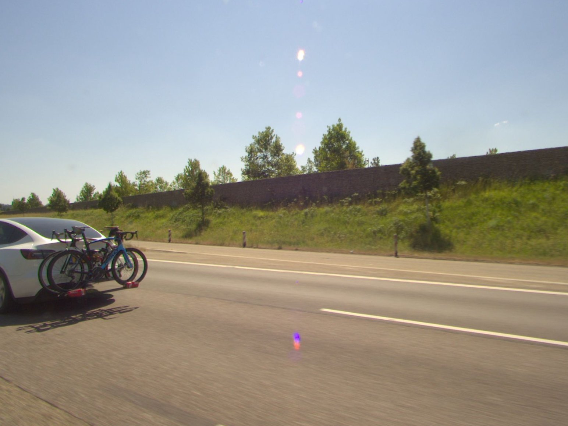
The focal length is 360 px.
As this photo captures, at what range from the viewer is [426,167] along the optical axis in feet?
67.6

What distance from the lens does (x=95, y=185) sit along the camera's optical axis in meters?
75.3

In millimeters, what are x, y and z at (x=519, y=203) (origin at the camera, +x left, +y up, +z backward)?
(-13195, 475, -19827)

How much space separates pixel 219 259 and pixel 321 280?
670cm

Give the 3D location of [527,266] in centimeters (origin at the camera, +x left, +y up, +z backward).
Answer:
(-911, -192, -1318)

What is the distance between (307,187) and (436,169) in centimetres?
1095

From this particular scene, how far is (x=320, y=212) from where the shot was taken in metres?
28.2

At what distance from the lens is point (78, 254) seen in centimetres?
583

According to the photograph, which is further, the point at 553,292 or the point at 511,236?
the point at 511,236

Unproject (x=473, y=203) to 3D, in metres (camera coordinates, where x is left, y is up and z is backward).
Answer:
(-11.42, 0.53, -21.47)

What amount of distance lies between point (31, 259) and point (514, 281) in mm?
10831

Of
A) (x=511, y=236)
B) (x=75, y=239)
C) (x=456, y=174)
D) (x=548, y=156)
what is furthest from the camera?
(x=456, y=174)

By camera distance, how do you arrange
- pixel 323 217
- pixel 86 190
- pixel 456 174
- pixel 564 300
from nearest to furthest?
pixel 564 300, pixel 456 174, pixel 323 217, pixel 86 190

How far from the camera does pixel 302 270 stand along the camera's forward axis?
1155 centimetres

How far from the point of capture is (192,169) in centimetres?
4683

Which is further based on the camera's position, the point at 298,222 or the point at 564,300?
the point at 298,222

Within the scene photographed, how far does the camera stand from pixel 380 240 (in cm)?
2214

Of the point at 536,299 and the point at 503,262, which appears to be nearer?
the point at 536,299

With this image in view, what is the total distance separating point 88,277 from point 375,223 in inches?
799

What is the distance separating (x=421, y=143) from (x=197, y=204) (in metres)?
27.5

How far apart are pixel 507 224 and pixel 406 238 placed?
5250mm

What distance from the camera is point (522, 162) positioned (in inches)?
854

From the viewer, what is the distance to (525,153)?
21619 mm
